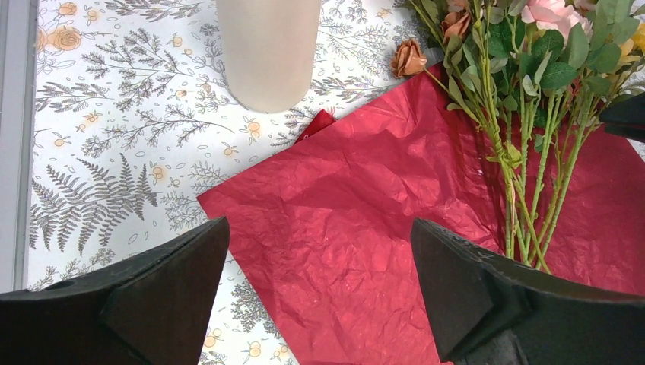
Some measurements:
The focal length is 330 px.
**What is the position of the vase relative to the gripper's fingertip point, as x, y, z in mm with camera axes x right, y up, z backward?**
(-41, 140, -99)

